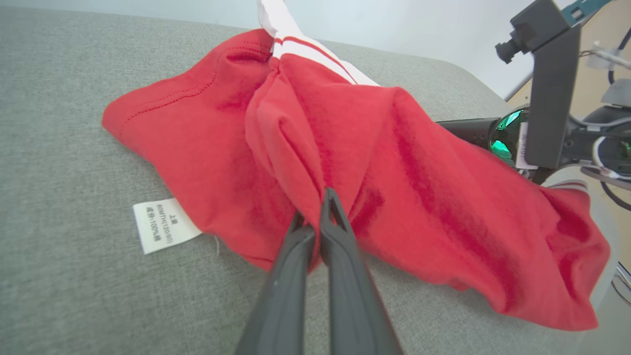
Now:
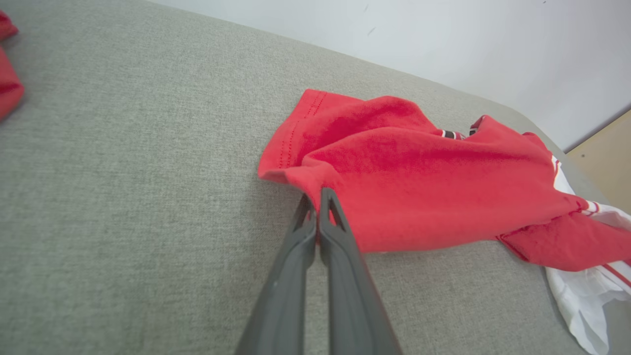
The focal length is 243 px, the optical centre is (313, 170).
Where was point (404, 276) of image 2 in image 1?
[310, 312]
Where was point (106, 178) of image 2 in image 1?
out of view
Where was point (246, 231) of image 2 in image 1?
[62, 320]
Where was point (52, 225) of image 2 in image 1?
out of view
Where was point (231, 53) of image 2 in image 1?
[69, 56]
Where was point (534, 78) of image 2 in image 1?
[467, 26]
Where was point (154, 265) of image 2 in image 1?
out of view
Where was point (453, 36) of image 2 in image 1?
out of view
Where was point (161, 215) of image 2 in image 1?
out of view
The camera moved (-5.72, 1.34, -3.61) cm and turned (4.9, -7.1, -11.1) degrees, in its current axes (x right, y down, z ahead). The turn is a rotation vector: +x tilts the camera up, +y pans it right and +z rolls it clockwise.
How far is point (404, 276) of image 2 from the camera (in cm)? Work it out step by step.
In image 1: (310, 312)
Lens distortion: small
Corrected for the turn = (310, 312) rotated by (-4.9, 7.1, 11.1) degrees = (310, 341)
Shift in x = 310 − 404 = -94 px
Pixels from centre = 310 − 313 = -3 px
Depth = (focal length × move right − pixels from centre × move ahead) ÷ shift = (243 × (-5.72) − (-3) × (-3.61)) ÷ (-94) = (-1389.96 − 10.83) ÷ (-94) = -1400.79 ÷ (-94) = 14.9 cm
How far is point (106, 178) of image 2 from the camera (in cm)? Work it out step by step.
In image 1: out of view, so can't triangulate
Estimated depth ≈ 11.8 cm
